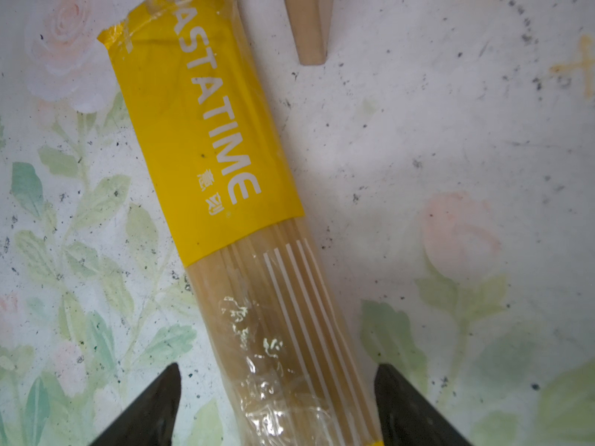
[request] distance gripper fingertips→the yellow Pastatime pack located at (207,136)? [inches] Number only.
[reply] 4.3
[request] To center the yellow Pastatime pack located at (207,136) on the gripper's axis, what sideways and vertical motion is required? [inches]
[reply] left by 1.4 / up by 2.8
